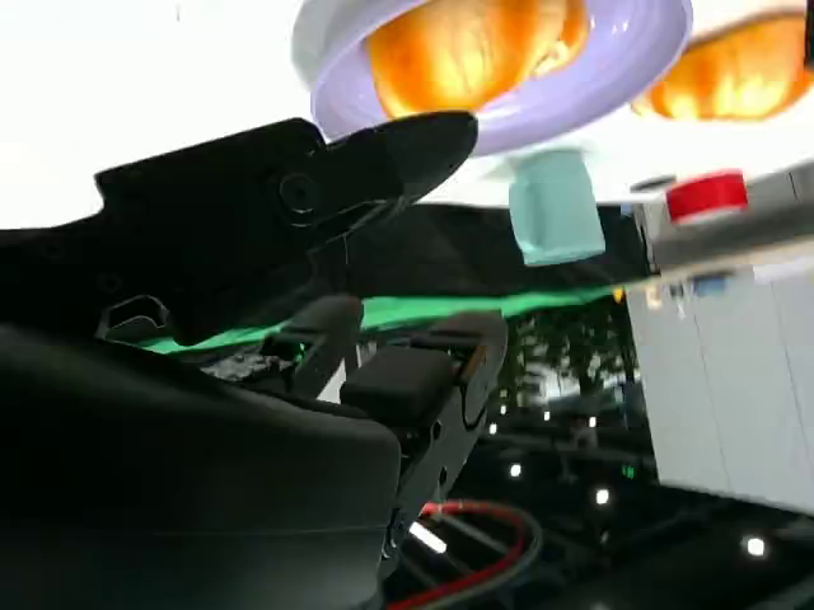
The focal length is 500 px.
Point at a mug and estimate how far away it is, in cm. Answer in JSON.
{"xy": [557, 210], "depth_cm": 45.3}
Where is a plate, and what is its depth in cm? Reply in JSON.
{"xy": [636, 57], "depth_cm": 27.7}
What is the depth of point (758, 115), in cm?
30.2
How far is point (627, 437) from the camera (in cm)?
441.8
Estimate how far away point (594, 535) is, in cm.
394.3
